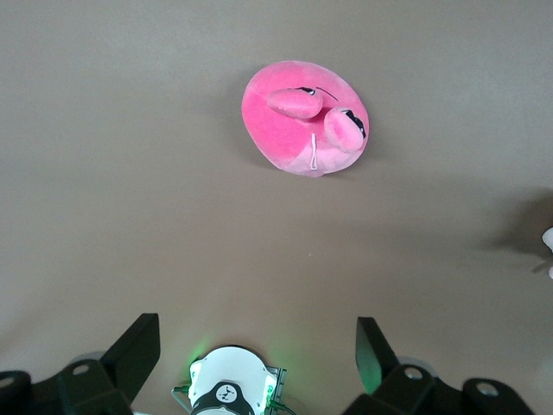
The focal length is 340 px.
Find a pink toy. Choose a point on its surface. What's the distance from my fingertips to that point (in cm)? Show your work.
Where the fingertips would meet: at (258, 337), depth ≈ 16.4 cm
Pink toy: at (306, 118), depth ≈ 40.6 cm
Ahead = object depth - fingertip depth = 40.6 - 16.4 = 24.2 cm
Right of the fingertips ≈ 4.3 cm
Down from the fingertips ≈ -17.4 cm
Distance = sqrt(ahead^2 + right^2 + down^2) = sqrt(24.2^2 + 4.3^2 + (-17.4)^2) = 30.1 cm
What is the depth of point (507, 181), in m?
0.555
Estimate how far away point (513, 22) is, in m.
0.487
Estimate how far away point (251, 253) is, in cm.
62.4
